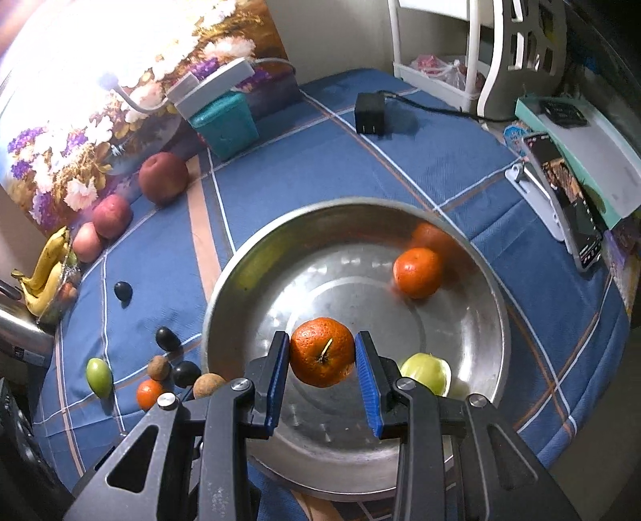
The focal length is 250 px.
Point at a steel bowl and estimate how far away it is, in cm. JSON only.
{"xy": [323, 259], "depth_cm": 21.7}
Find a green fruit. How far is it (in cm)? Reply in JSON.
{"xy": [428, 370], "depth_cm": 13.6}
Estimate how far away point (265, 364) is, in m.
0.093
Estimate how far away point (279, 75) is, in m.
0.301
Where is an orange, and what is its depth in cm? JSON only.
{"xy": [321, 346], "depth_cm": 11.4}
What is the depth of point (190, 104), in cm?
23.3
